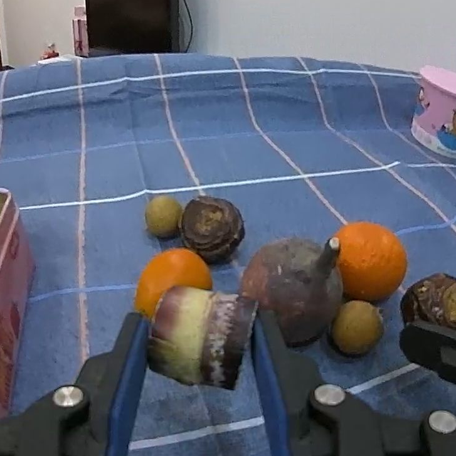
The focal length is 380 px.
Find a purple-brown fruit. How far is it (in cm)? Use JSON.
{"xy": [437, 300], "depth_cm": 13.3}
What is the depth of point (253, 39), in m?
1.36
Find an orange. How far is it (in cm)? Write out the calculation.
Pixel: (179, 266)
Endpoints: (135, 295), (204, 262)
Apparent size = √((204 - 135)² + (295 - 262)²) = 76 px
Actual size ≈ 3.6 cm
Distance from the camera = focal length · actual size / apparent size = 380 · 3.6 / 76 = 18.0 cm
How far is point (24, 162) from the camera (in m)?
0.32
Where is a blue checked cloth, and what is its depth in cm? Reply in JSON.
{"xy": [312, 147], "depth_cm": 35.4}
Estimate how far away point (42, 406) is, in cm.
7.2
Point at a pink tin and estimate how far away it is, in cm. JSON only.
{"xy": [451, 110], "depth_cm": 33.9}
